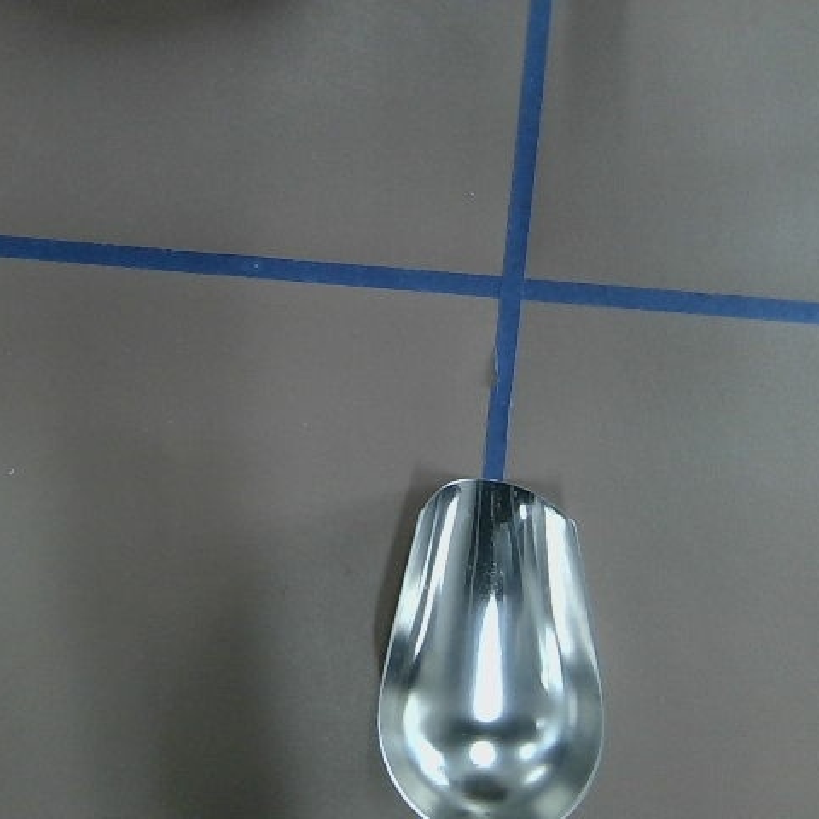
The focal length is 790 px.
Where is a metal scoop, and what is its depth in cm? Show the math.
Location: (488, 715)
Edges: (388, 649), (594, 649)
Span in the image = 594 − 388 = 206 px
Real span ≈ 9.1 cm
Distance from the camera = focal length × real span / span in the image = 790 × 9.1 / 206 = 34.9 cm
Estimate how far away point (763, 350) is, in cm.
36.1
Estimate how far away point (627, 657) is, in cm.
36.9
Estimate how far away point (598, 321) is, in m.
0.362
